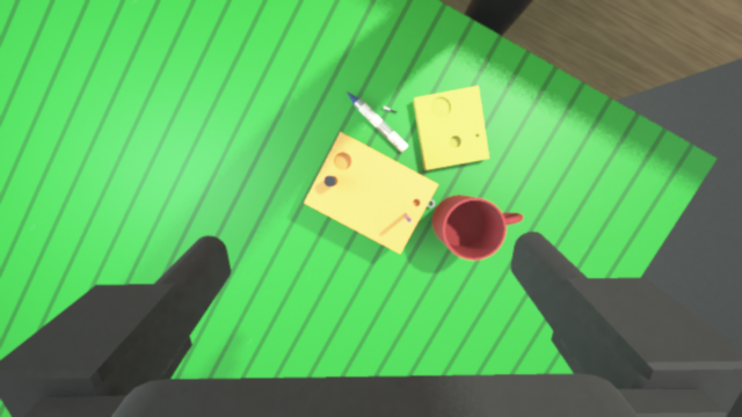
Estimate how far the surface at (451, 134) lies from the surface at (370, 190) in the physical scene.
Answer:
15.3 centimetres
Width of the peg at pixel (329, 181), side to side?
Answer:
1.5 centimetres
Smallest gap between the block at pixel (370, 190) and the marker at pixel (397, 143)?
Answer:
2.1 centimetres
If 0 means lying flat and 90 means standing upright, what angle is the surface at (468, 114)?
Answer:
0 deg
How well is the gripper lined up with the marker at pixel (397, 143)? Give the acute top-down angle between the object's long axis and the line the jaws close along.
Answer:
45 deg
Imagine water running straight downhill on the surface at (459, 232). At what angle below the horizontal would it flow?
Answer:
0 deg
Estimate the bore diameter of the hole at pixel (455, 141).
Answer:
1.9 centimetres
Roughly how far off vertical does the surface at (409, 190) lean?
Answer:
90 deg
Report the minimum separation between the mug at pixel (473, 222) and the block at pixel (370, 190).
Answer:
2.6 centimetres
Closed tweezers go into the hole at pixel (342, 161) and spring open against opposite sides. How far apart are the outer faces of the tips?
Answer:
2.5 centimetres
